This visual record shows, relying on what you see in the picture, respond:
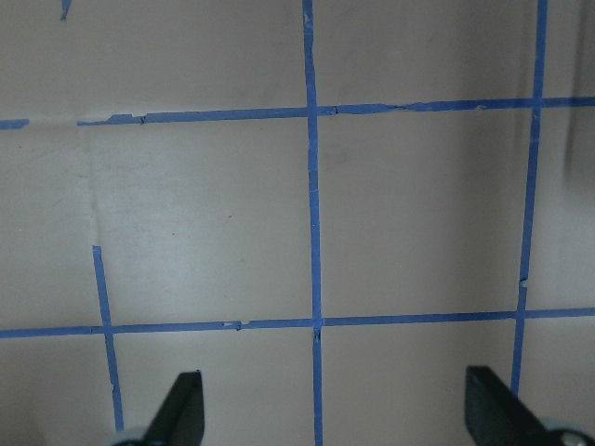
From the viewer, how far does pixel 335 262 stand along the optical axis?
0.493 m

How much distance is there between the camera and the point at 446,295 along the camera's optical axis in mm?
502

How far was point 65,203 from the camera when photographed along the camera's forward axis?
18.81 inches

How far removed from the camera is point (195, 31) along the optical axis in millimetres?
442

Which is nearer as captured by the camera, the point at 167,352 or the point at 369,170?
the point at 369,170

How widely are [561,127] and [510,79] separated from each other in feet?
0.256

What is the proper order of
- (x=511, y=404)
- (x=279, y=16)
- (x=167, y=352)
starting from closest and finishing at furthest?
(x=511, y=404)
(x=279, y=16)
(x=167, y=352)

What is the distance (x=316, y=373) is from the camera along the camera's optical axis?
52.3 cm

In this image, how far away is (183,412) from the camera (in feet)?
0.401

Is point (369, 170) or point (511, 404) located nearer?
point (511, 404)

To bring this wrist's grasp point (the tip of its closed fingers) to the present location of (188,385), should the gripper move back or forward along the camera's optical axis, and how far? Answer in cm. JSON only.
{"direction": "back", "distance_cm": 2.7}

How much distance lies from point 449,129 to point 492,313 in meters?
0.221

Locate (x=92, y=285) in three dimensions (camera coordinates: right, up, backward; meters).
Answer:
(-0.238, -0.072, -0.498)

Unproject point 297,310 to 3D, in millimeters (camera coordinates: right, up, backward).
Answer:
(-3, -103, -506)

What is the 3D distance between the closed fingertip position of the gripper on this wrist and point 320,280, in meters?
0.338

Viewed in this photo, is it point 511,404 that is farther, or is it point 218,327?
point 218,327

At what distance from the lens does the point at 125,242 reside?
19.19 inches

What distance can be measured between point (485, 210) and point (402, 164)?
0.108m

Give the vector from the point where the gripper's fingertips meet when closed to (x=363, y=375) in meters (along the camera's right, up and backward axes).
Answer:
(0.065, -0.127, -0.363)

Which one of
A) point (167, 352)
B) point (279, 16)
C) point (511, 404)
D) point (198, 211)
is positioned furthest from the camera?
point (167, 352)

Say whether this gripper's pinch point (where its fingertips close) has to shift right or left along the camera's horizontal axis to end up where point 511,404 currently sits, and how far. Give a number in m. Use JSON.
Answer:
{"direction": "right", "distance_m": 0.046}

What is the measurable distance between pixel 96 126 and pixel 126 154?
42 millimetres

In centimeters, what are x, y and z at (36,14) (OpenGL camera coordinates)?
(-26.8, 21.3, -43.8)

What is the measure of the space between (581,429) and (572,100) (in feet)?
1.330

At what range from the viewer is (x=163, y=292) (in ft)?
1.641

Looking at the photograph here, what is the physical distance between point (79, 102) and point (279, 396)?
405mm

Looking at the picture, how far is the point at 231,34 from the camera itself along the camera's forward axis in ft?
1.453
